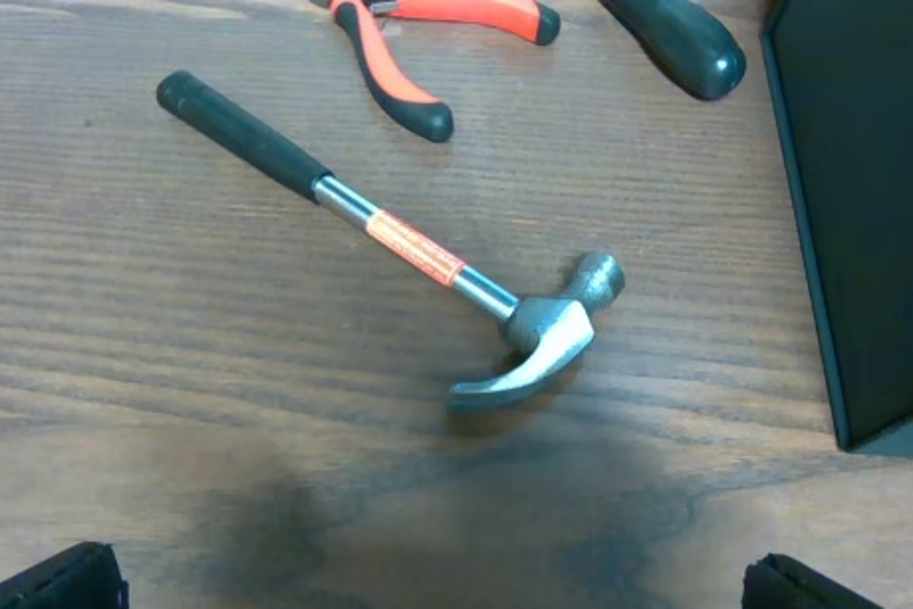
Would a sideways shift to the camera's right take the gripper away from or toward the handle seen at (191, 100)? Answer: away from
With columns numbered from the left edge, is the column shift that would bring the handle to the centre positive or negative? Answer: positive
